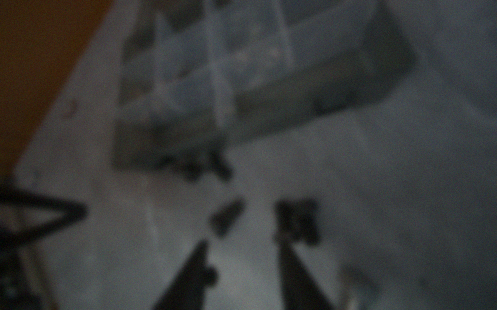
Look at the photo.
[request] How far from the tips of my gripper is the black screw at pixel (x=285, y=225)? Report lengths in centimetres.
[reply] 7.0 cm
